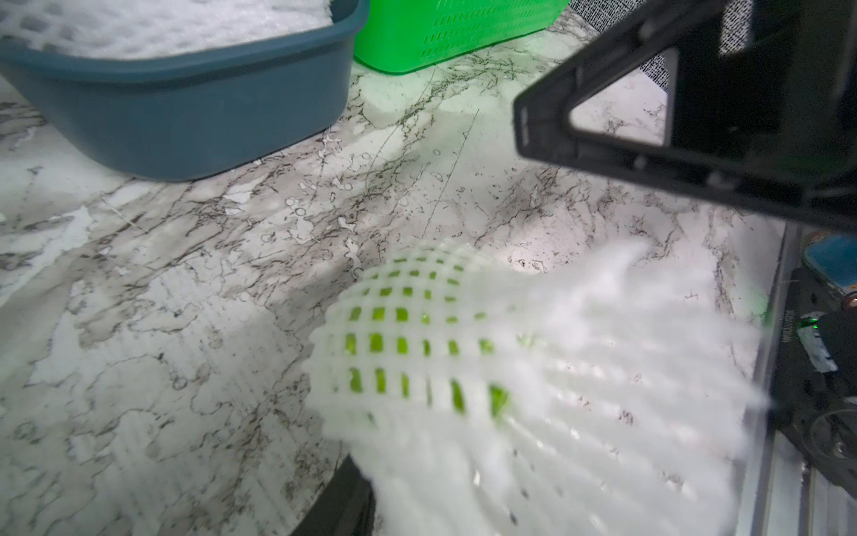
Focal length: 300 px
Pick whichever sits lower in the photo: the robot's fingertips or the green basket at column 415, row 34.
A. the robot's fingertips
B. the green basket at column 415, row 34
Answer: A.
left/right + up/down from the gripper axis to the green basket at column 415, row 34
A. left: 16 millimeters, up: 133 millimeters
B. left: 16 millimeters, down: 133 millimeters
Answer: A.
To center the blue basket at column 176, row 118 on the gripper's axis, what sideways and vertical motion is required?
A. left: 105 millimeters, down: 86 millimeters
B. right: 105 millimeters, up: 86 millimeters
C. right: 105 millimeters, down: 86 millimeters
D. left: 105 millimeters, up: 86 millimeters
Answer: D.
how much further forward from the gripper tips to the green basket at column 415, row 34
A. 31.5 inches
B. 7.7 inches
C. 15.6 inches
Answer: B.
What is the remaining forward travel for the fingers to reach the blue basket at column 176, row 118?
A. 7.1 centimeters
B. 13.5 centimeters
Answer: A.
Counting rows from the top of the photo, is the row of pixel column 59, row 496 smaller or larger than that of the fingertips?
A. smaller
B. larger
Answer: B.
